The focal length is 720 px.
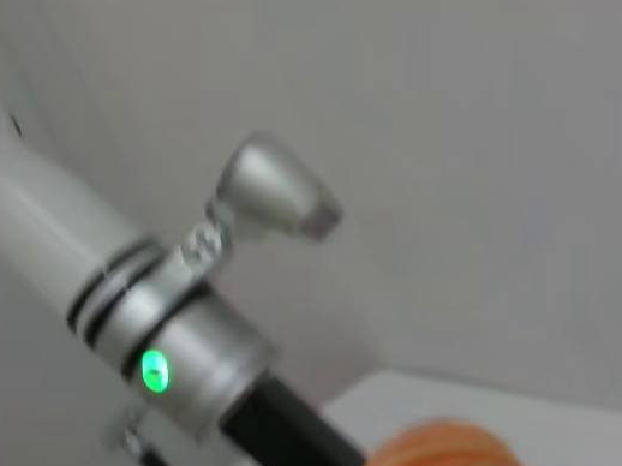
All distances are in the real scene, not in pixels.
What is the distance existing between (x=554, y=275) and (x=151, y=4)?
56.3 centimetres

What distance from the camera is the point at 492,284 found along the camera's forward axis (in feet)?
2.130

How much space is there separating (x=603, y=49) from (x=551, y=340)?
0.882 ft

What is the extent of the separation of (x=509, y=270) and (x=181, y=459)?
604mm

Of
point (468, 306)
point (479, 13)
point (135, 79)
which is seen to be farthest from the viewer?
point (135, 79)

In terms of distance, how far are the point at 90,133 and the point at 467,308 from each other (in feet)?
2.317

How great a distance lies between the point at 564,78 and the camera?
48.8 centimetres

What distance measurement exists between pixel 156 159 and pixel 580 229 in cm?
67.8

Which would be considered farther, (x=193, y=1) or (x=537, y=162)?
(x=193, y=1)

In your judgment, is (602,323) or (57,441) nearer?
(602,323)

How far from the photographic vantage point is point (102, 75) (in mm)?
1025

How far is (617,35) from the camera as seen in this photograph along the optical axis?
1.451 ft

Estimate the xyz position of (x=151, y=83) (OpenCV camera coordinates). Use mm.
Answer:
(-207, -195, 952)

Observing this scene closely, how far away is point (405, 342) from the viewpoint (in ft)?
2.695

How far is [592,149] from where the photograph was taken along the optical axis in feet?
1.628

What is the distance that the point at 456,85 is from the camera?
22.35 inches

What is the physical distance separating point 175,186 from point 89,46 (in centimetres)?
22.4

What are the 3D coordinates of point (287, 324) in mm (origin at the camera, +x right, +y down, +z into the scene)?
(-32, 126, 999)

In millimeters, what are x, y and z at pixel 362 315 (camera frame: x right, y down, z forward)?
(61, 98, 862)

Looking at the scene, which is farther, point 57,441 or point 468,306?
point 57,441

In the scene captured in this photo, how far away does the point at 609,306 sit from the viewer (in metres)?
0.552

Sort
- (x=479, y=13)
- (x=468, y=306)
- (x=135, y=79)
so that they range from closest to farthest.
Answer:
(x=479, y=13) → (x=468, y=306) → (x=135, y=79)

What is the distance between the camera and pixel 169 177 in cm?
105.9
